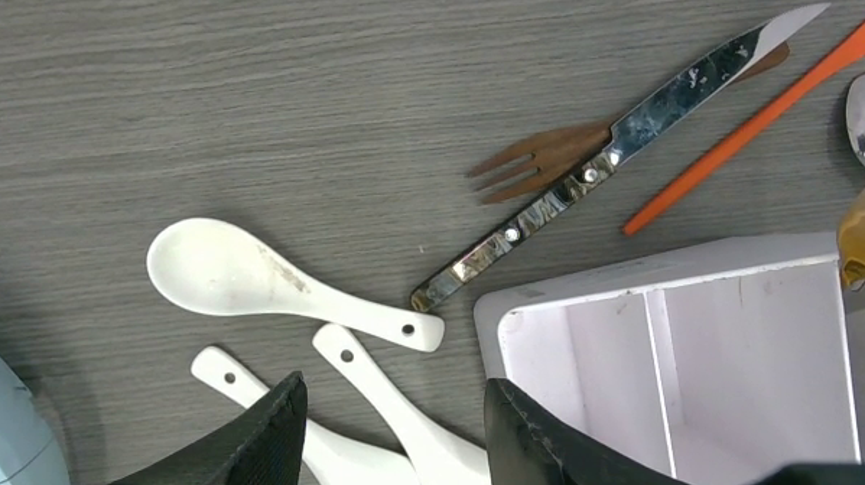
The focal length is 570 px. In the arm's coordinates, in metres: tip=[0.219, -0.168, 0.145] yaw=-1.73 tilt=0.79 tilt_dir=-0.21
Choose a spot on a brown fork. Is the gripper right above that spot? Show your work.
Brown fork: pixel (550, 152)
Going straight down, the gripper lands at: (388, 335)
Offset right in the image ≈ 0.076 m
Offset up in the image ≈ 0.087 m
Image right, in the arm's axes = (cos(yaw), sin(yaw)) = (cos(-1.73), sin(-1.73)) = (-0.159, -0.987)
Image up, in the arm's axes = (-sin(yaw), cos(yaw)) = (0.987, -0.159)
Move = offset right × image right + offset up × image up = 0.076 × (-0.159, -0.987) + 0.087 × (0.987, -0.159) = (0.074, -0.089) m
New position = tip + move = (0.219, -0.168) + (0.074, -0.089) = (0.293, -0.257) m
Distance to move = √(0.074² + (-0.089)²) = 0.116 m
Lined up (within 0.02 m)? 0.116 ≥ 0.02, so no
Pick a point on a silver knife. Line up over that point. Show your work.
Silver knife: pixel (731, 58)
Going straight down, the gripper lands at: (388, 335)
Offset right in the image ≈ 0.157 m
Offset up in the image ≈ 0.130 m
Image right, in the arm's axes = (cos(yaw), sin(yaw)) = (cos(-1.73), sin(-1.73)) = (-0.159, -0.987)
Image up, in the arm's axes = (-sin(yaw), cos(yaw)) = (0.987, -0.159)
Move = offset right × image right + offset up × image up = 0.157 × (-0.159, -0.987) + 0.130 × (0.987, -0.159) = (0.103, -0.176) m
New position = tip + move = (0.219, -0.168) + (0.103, -0.176) = (0.322, -0.344) m
Distance to move = √(0.103² + (-0.176)²) = 0.204 m
Lined up before the move (within 0.02 m)? 0.204 ≥ 0.02, so no
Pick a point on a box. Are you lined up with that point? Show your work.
Box: pixel (698, 360)
Going straight down, the gripper lands at: (388, 335)
Offset right in the image ≈ 0.144 m
Offset up in the image ≈ -0.010 m
Image right, in the arm's axes = (cos(yaw), sin(yaw)) = (cos(-1.73), sin(-1.73)) = (-0.159, -0.987)
Image up, in the arm's axes = (-sin(yaw), cos(yaw)) = (0.987, -0.159)
Move = offset right × image right + offset up × image up = 0.144 × (-0.159, -0.987) + (-0.010) × (0.987, -0.159) = (-0.033, -0.141) m
New position = tip + move = (0.219, -0.168) + (-0.033, -0.141) = (0.186, -0.309) m
Distance to move = √((-0.033)² + (-0.141)²) = 0.145 m
Lined up (within 0.02 m)? 0.145 ≥ 0.02, so no
